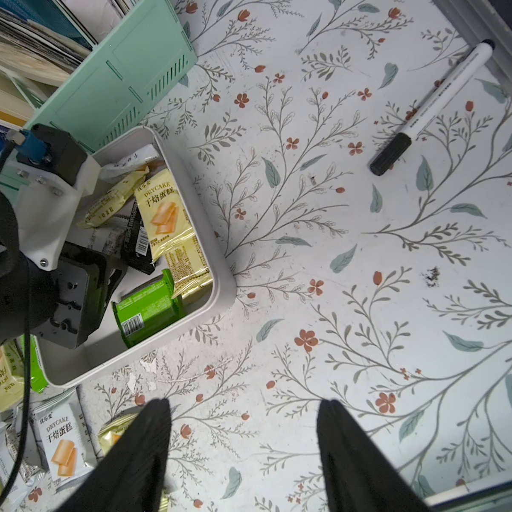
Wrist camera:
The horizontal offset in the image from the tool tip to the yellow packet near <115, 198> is 14.2 centimeters to the left.
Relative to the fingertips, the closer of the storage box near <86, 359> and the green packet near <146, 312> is the green packet.
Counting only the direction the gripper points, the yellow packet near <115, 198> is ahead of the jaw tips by 23.3 centimeters.
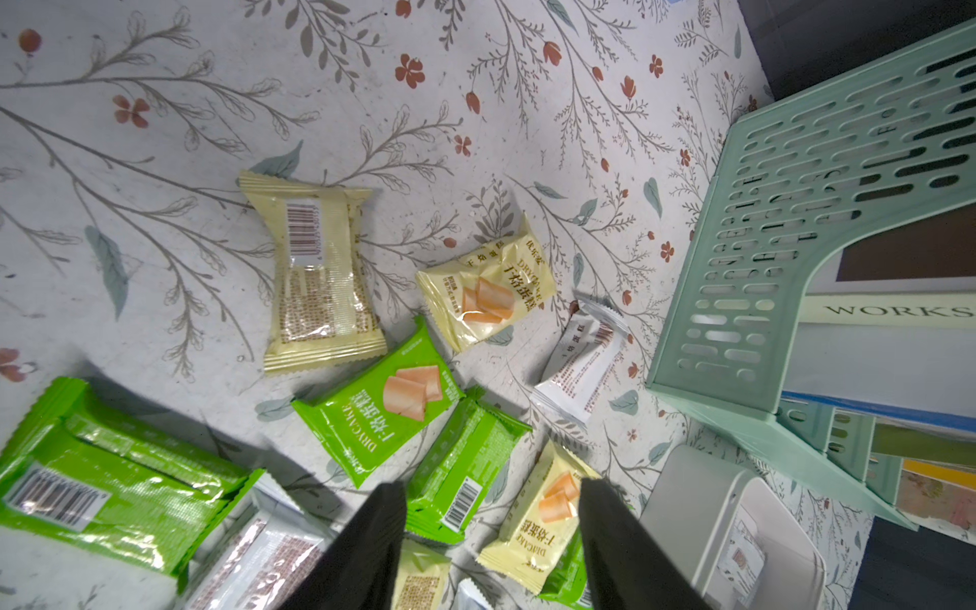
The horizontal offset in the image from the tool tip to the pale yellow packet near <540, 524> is 3.4 centimeters to the right.
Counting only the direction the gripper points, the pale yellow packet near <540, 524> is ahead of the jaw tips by 7.4 centimeters.
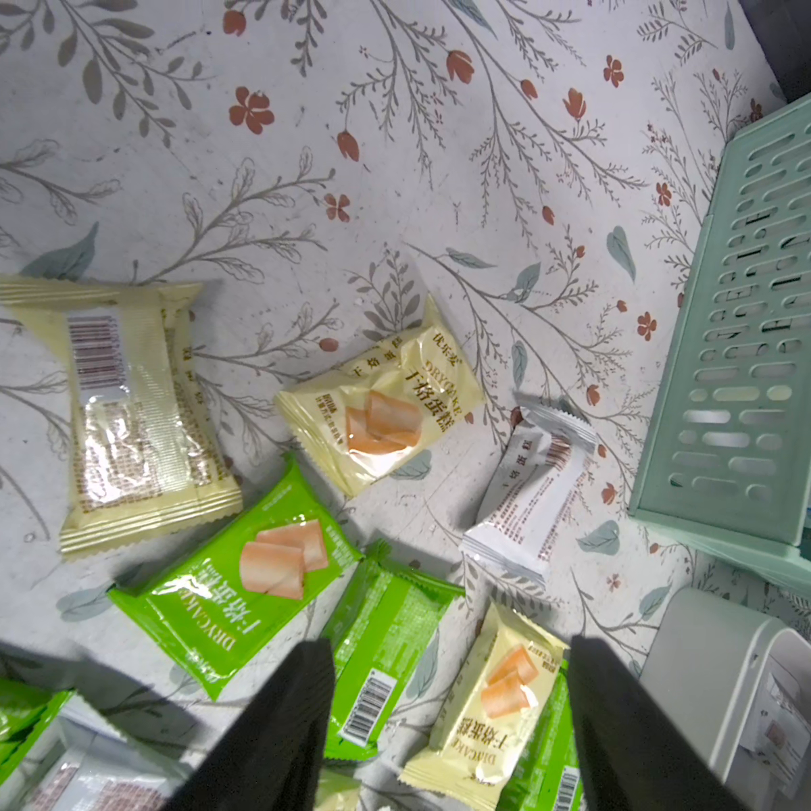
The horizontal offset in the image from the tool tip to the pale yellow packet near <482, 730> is 1.8 centimeters to the right.
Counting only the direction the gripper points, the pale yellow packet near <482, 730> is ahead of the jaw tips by 6.2 centimeters.
